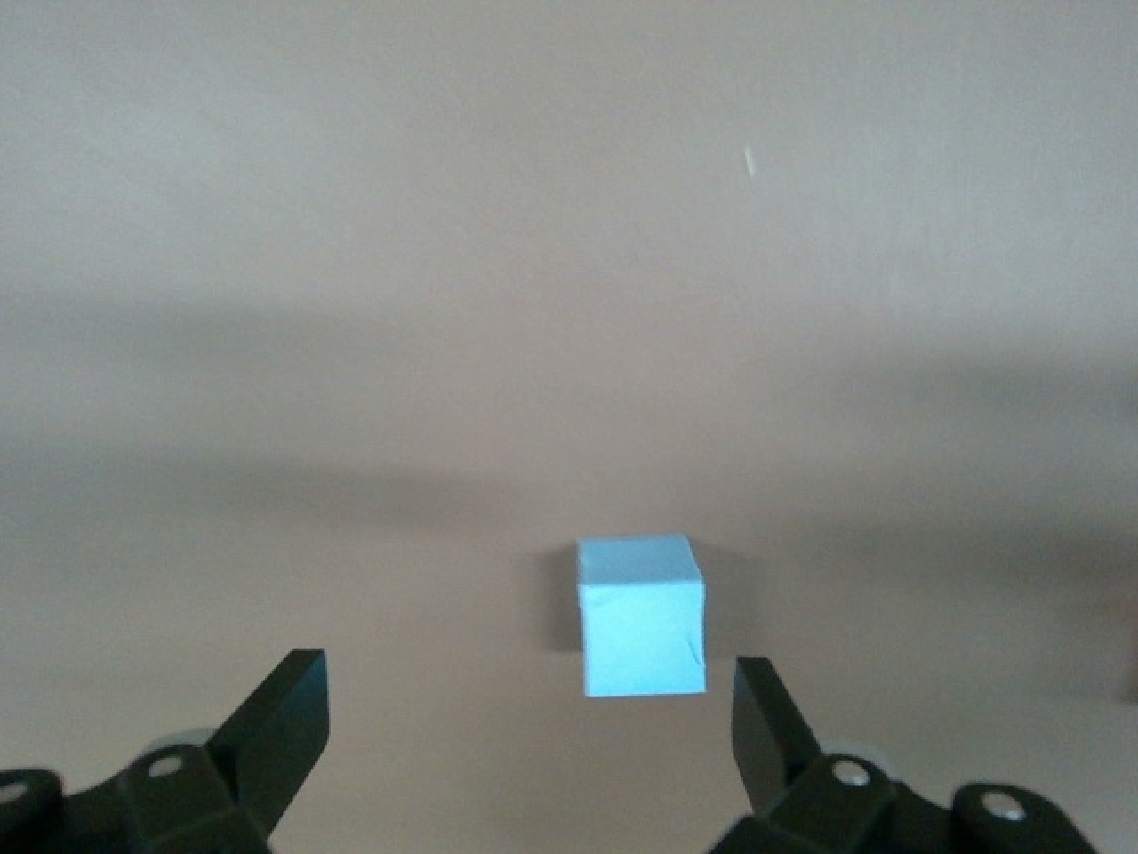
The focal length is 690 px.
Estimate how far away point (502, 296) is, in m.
0.338
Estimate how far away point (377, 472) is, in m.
0.359
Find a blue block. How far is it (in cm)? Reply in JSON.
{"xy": [641, 614], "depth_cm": 30.7}
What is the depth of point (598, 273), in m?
0.334
